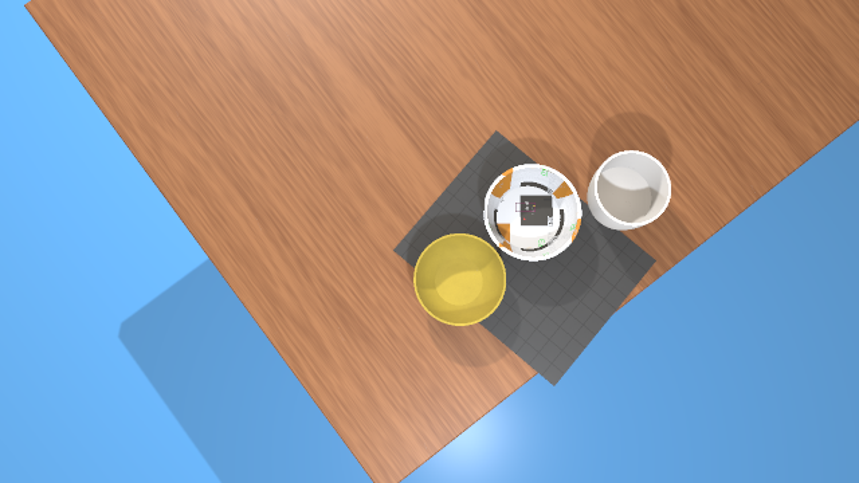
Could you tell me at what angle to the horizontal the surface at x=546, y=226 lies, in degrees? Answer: 0
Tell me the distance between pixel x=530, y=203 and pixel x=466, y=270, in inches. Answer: 5.3
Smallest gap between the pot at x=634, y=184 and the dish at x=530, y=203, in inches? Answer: 0.7
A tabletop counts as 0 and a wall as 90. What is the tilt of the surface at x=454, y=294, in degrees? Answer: 1
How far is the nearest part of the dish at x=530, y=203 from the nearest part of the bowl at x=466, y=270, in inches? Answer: 0.2
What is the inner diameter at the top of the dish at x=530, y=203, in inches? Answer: 4.9
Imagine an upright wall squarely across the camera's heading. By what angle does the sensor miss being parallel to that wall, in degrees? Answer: 82
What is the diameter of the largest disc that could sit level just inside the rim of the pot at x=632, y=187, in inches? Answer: 3.8
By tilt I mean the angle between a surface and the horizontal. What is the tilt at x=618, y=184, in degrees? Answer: 0
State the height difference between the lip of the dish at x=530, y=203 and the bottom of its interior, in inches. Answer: 1.8
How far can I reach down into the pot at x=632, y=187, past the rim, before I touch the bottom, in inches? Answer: 2.6
